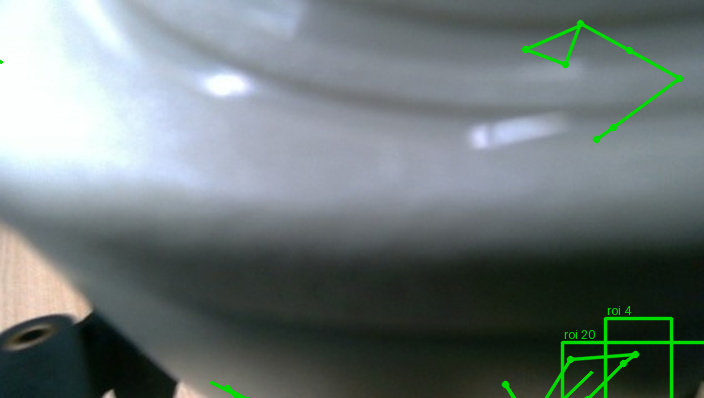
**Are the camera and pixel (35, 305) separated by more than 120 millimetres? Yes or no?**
yes

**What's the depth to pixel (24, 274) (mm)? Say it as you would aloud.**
one hundred ninety millimetres

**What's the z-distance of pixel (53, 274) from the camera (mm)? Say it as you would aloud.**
one hundred eighty-eight millimetres

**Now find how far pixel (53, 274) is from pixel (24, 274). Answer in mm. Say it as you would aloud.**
seventeen millimetres

